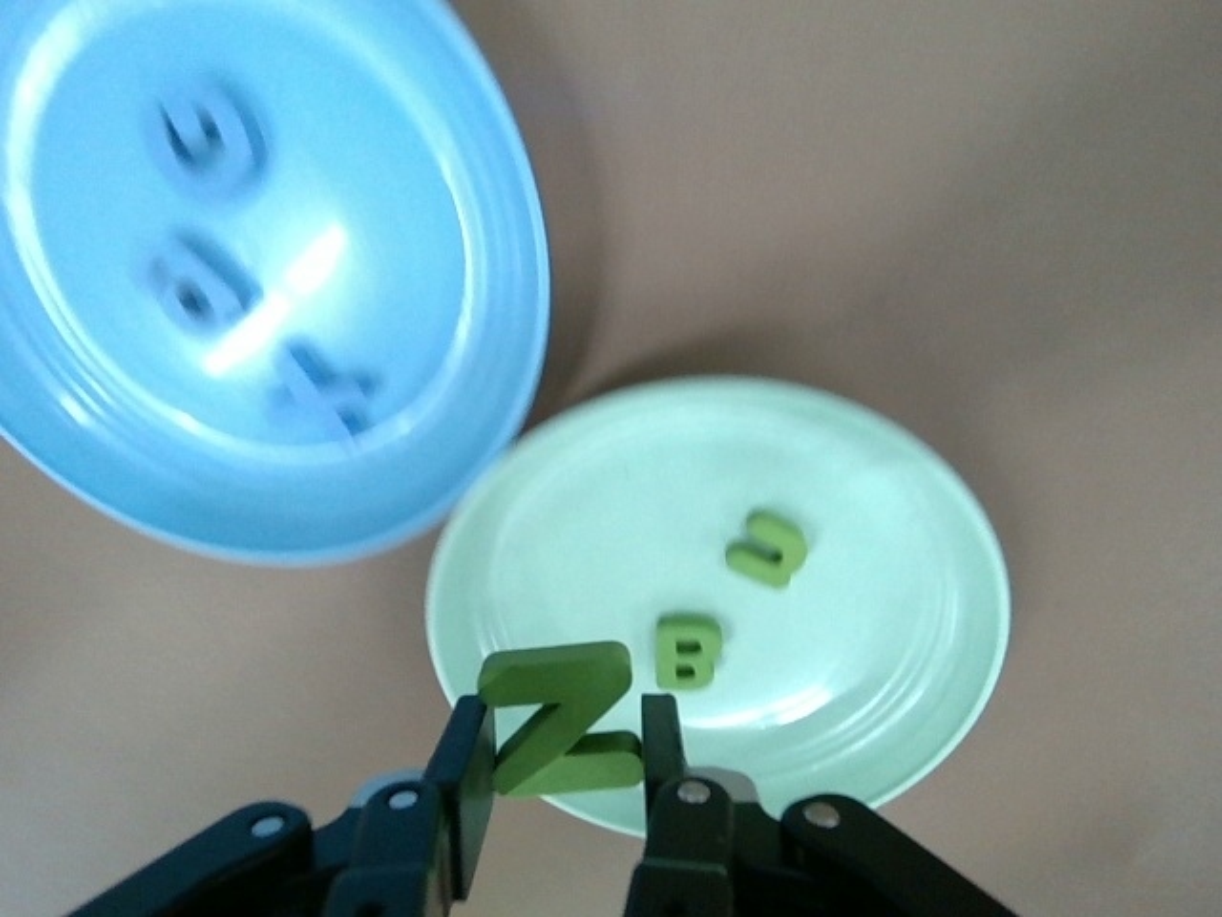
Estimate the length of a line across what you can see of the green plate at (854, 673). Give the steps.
Real span ≈ 18.6 cm
Edges: (474, 489), (997, 672)
Apparent span = sqrt((997 - 474)^2 + (672 - 489)^2) = 554 px
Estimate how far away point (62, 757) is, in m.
0.345
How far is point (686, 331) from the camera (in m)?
0.236
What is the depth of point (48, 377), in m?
0.246
